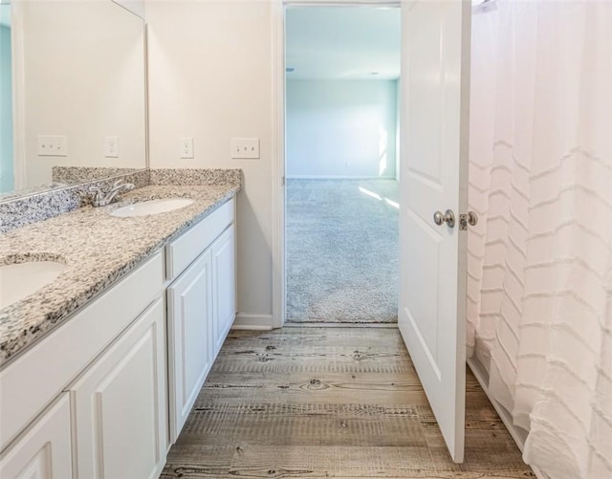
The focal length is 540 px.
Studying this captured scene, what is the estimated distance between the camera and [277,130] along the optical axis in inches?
115

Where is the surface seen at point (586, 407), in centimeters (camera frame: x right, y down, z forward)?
(75, 45, 143)

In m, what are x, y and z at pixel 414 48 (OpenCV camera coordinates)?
(0.48, -0.85, 2.39)

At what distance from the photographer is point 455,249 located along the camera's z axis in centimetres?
173

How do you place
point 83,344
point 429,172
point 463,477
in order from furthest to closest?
point 429,172
point 463,477
point 83,344

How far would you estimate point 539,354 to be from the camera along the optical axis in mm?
1712

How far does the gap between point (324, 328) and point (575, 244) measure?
6.10ft

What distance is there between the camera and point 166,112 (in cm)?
295

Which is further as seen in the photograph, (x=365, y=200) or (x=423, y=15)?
(x=365, y=200)

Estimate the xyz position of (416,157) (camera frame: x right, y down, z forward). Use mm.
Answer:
(489, -364, 2381)

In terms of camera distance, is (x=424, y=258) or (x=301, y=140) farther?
(x=301, y=140)

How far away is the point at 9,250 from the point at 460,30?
143cm

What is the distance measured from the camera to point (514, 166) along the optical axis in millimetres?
1938

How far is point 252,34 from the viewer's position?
2875 mm

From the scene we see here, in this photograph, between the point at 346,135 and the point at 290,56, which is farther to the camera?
the point at 346,135

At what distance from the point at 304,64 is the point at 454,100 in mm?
8673

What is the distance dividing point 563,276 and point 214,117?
2048 mm

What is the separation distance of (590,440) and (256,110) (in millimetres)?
2214

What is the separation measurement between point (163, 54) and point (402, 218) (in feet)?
5.08

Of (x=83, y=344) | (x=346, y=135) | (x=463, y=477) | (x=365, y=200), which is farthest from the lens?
(x=346, y=135)

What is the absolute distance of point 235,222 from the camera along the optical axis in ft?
9.85

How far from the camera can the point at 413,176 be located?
2453 mm

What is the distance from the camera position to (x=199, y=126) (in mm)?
2965
